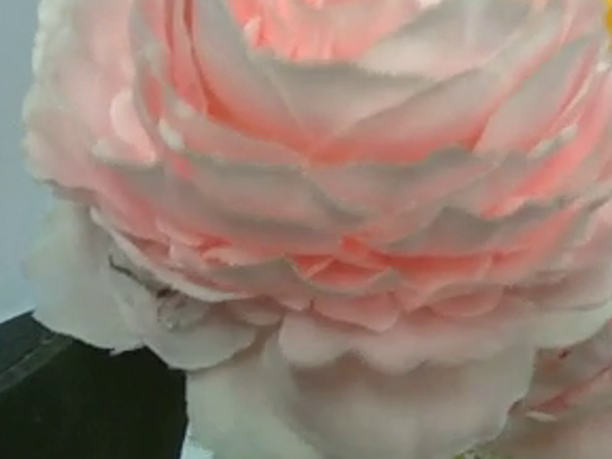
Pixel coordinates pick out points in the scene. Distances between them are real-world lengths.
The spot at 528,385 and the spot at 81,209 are 5.0 centimetres apart.
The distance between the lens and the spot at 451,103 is 8.1 centimetres.
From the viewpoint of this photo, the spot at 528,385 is 9.6 centimetres away.
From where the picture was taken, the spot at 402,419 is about 9.4 centimetres away.
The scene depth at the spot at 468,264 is 8.9 centimetres.
